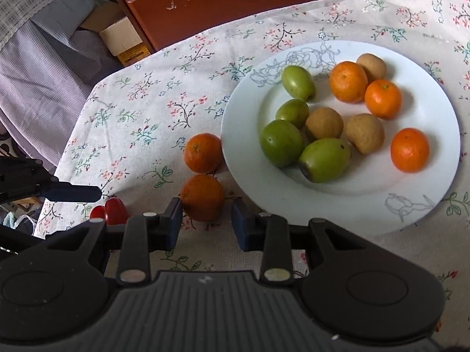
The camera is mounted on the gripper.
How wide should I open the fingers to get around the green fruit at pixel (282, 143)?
0.028 metres, roughly.
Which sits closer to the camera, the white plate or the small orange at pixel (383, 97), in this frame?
The white plate.
